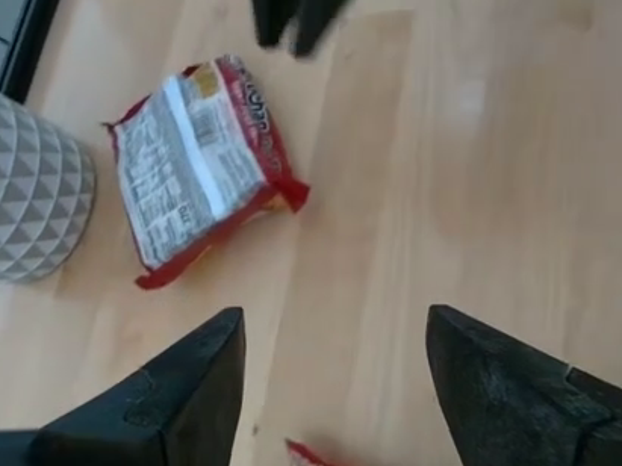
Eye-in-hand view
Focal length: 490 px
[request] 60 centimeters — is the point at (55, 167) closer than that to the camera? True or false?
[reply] true
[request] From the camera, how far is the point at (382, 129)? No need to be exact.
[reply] 28 centimeters
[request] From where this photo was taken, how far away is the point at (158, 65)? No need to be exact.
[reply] 38 centimeters
